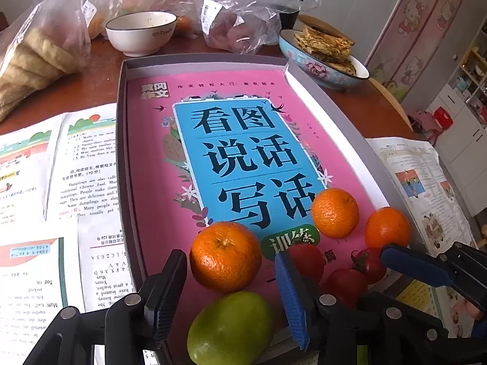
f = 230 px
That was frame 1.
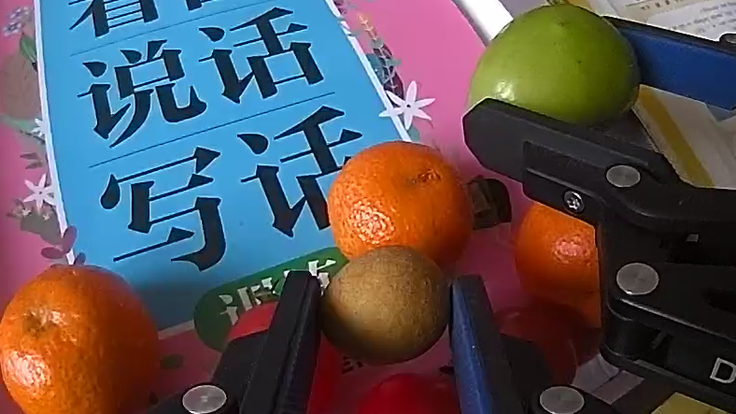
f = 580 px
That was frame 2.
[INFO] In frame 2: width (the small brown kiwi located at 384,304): 2.6 cm
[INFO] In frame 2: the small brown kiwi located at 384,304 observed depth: 11.0 cm
